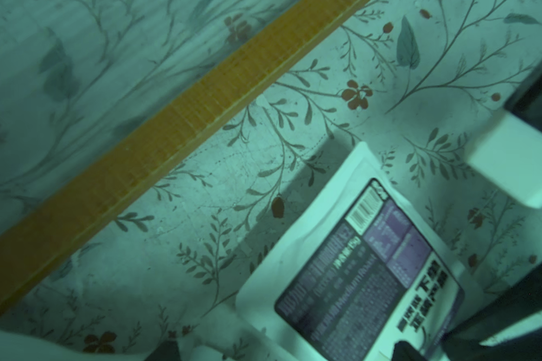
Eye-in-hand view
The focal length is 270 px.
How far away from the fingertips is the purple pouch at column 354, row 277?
61 millimeters
